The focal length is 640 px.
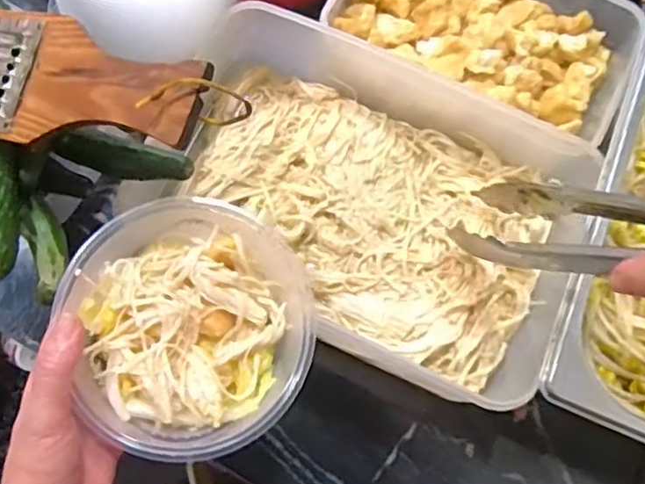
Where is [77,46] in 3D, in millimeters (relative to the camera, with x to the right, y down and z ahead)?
(-150, -119, 368)

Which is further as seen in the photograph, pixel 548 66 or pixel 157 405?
pixel 548 66

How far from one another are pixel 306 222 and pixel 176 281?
0.166 m

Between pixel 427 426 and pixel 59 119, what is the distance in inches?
14.19

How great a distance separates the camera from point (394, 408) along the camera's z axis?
524mm

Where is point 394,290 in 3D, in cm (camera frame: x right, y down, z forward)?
(5.0, 3.6, 51.4)

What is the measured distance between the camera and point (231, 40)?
564 millimetres

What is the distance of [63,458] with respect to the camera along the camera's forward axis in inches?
12.76

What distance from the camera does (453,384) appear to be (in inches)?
19.72

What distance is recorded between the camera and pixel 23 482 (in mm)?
313

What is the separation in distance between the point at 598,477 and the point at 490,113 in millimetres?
293

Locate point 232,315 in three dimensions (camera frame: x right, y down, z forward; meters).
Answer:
(-0.056, 0.043, 0.375)

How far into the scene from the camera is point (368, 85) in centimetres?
55.8

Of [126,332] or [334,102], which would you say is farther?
[334,102]

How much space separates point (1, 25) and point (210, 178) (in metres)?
0.191

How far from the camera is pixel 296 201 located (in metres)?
0.524

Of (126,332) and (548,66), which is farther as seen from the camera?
(548,66)

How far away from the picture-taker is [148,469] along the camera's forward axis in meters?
1.180

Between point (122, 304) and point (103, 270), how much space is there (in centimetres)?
2.4

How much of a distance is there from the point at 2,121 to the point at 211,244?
16.0 cm

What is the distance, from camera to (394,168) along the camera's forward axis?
552mm
